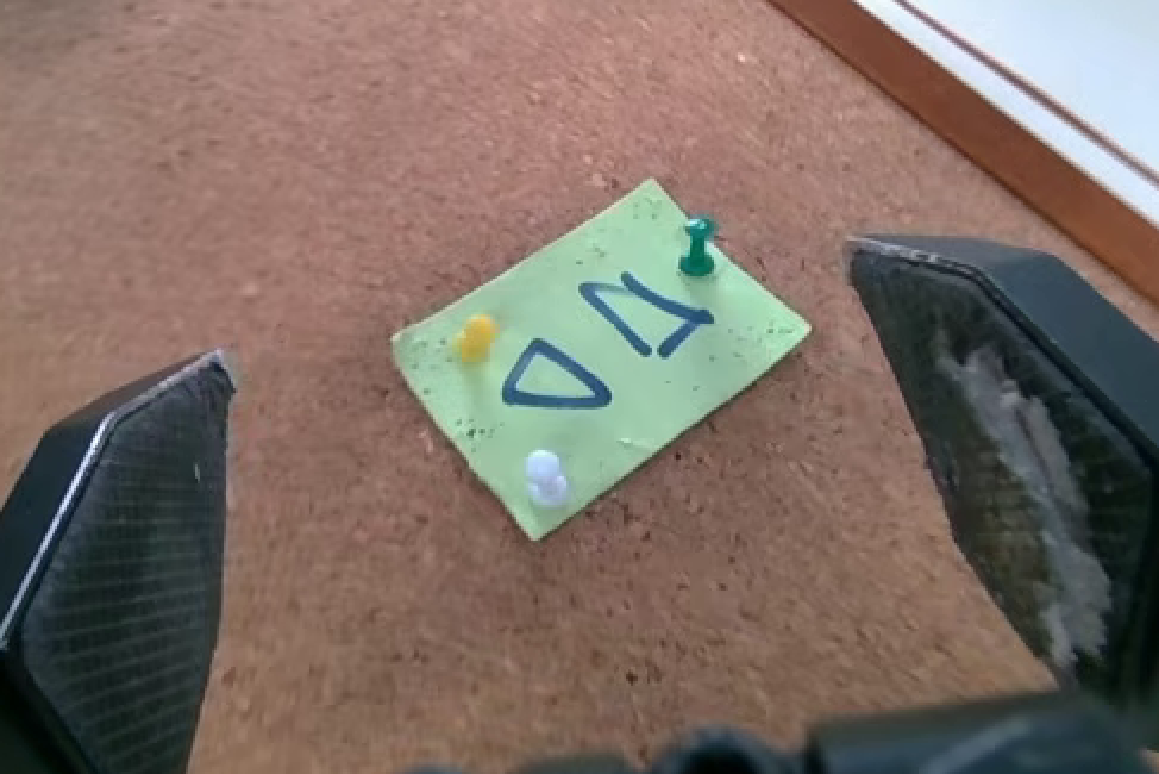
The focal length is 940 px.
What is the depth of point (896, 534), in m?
0.186
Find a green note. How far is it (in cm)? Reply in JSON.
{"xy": [617, 351], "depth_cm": 20.6}
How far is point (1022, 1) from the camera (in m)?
0.278
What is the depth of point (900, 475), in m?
0.193
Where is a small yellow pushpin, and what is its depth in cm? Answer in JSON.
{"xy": [474, 339], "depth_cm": 20.5}
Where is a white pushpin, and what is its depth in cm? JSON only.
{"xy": [548, 489], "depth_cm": 18.9}
